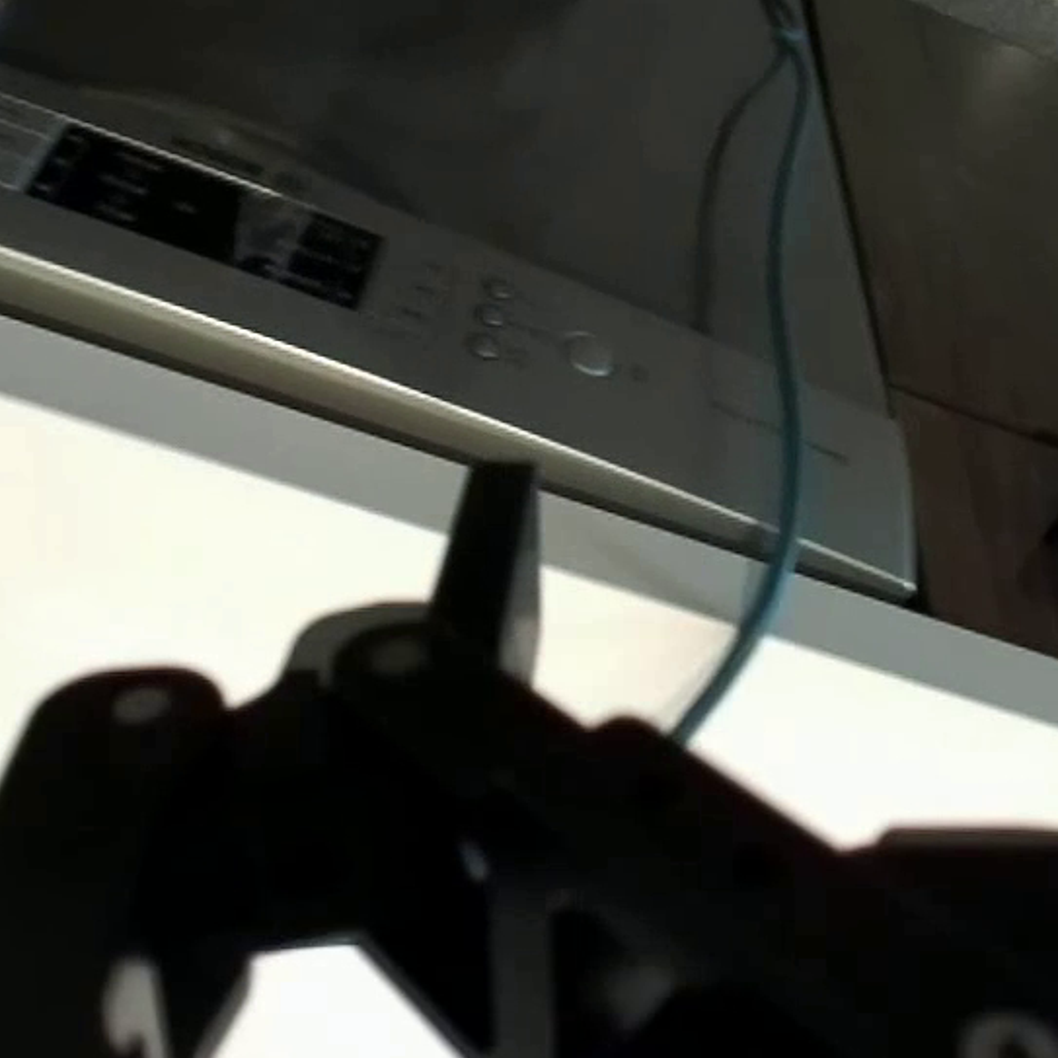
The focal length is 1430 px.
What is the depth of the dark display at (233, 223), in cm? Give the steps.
Actual size ≈ 12.0 cm
Edges: (47, 157), (370, 272)
Apparent size = sqrt((370 - 47)^2 + (272 - 157)^2) = 343 px
Distance = focal length * actual size / apparent size = 1430 * 12.0 / 343 = 50.0 cm
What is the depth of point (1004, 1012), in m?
0.071
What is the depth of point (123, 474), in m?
0.471
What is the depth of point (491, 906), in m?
0.097
